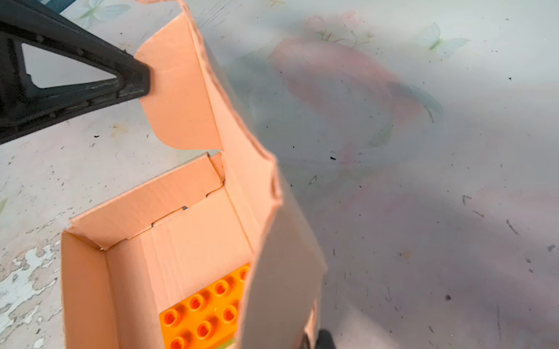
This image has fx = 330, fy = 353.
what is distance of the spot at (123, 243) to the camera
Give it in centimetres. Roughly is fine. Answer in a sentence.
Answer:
The range from the camera to the spot at (123, 243) is 27 cm.
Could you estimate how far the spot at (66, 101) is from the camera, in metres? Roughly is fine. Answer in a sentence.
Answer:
The distance between the lens and the spot at (66, 101) is 0.18 m.
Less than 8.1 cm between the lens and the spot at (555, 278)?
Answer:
Nope.
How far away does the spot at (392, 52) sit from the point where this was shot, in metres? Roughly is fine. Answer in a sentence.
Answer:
The spot at (392, 52) appears at a camera distance of 0.30 m.
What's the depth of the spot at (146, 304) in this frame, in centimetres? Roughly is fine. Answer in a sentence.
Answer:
Measured from the camera, the spot at (146, 304) is 24 cm away.
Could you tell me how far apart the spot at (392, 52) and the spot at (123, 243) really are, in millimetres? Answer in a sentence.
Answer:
Going straight from the spot at (392, 52) to the spot at (123, 243) covers 275 mm.
